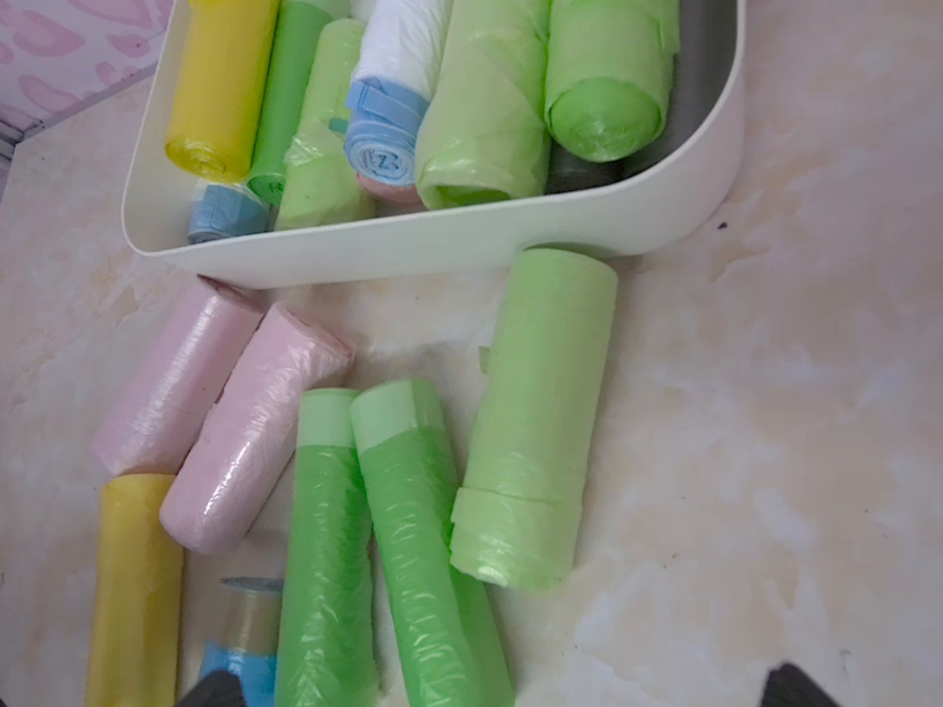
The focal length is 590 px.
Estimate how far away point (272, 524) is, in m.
0.355
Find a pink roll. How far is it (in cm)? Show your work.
Location: (152, 426)
Opposite edges: (123, 474), (236, 290)
Size in pixels = sqrt((236 - 123)^2 + (474 - 290)^2) = 216 px
Physical size ≈ 12.8 cm
Depth = focal length * physical size / size in pixels = 590 * 12.8 / 216 = 35.0 cm
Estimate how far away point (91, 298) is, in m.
0.509
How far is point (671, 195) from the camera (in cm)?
22.9
